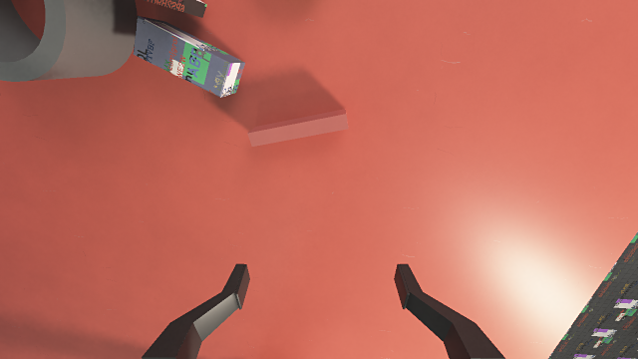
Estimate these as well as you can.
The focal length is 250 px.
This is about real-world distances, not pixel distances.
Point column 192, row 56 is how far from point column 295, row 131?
7.3 cm
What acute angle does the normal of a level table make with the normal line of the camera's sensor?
26°
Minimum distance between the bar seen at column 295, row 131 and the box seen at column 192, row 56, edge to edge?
2.7 cm
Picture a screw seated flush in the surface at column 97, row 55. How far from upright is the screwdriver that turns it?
90°
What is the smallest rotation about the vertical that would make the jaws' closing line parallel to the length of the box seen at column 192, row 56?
26°
